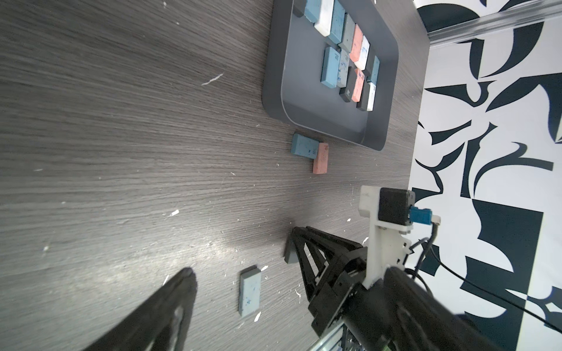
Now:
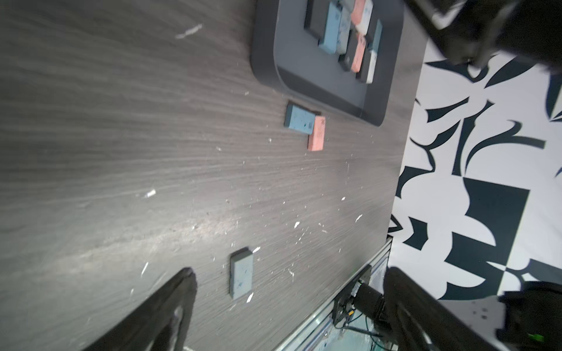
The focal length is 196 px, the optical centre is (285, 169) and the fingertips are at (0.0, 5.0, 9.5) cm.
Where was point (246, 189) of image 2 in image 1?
[255, 210]
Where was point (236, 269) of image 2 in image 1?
[245, 286]
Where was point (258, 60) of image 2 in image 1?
[268, 97]
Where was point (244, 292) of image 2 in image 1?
[252, 310]
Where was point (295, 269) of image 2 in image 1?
[302, 290]
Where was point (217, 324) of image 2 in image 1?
[225, 341]
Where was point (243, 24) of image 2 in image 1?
[256, 70]
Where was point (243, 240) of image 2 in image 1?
[252, 258]
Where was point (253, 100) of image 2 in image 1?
[263, 130]
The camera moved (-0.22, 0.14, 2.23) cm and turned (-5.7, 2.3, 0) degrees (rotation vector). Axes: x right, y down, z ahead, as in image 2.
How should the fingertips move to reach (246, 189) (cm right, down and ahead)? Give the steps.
In image 1: (255, 210)
Lens distortion: small
Without the rotation = (255, 210) rotated by (5.7, -2.3, 0) degrees = (247, 190)
Shift in x = 247 - 246 = 1 px, too small to triangulate
Depth ≈ 21.2 cm
Right of the camera = (x - centre x) * depth / focal length = (246 - 285) * 21.2 / 196 = -4.2 cm
Down from the camera = (y - centre y) * depth / focal length = (189 - 169) * 21.2 / 196 = 2.2 cm
Offset = (right, down, depth) - fingertips = (-4.2, 2.2, 21.2) - (0.0, 5.0, 9.5) = (-4.2, -2.8, 11.7) cm
Would the fingertips close on that exact spot? no
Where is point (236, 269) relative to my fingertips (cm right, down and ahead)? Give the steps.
In image 1: (245, 286)
Lens distortion: small
Without the rotation = (245, 286) rotated by (5.7, -2.3, 0) degrees = (239, 262)
Shift in y = 262 - 269 = -7 px, too small to triangulate
Depth ≈ 21.2 cm
Right of the camera ≈ -5.4 cm
Down from the camera ≈ 10.2 cm
Offset = (right, down, depth) - fingertips = (-5.4, 10.2, 21.2) - (0.0, 5.0, 9.5) = (-5.4, 5.2, 11.7) cm
Would the fingertips close on that exact spot? no
